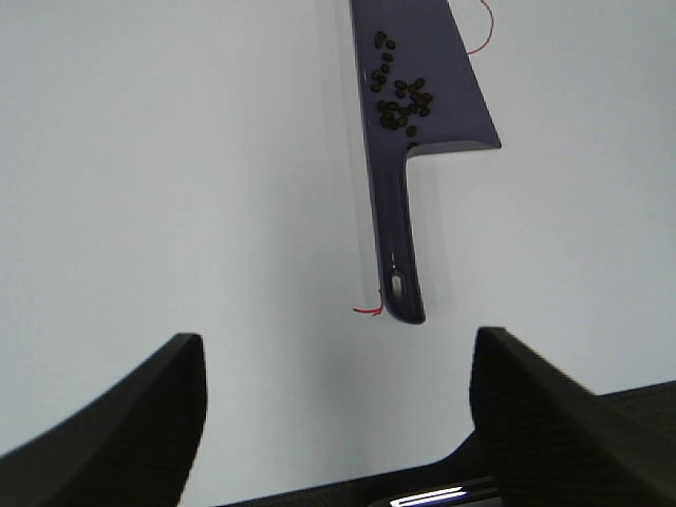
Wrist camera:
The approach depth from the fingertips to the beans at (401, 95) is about 0.353 metres.
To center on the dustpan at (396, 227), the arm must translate right.
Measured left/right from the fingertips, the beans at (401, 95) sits 0.061 metres to the right.
